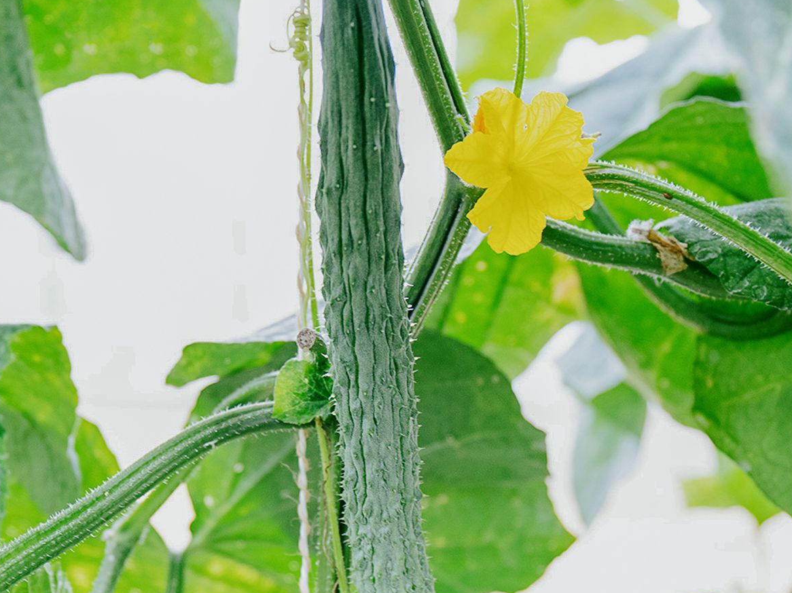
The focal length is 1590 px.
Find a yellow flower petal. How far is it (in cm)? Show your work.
Pixel: (524, 165)
Edges: (516, 253), (528, 102)
Size in the image = sqrt((528 - 516)^2 + (253 - 102)^2) = 151 px
True size: about 4.7 cm
Depth = focal length * true size / size in the image = 1590 * 4.7 / 151 = 49.5 cm
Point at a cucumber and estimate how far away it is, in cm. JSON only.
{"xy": [378, 338], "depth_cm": 46.5}
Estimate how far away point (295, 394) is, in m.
0.494
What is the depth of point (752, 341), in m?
0.648
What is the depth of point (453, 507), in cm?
72.1
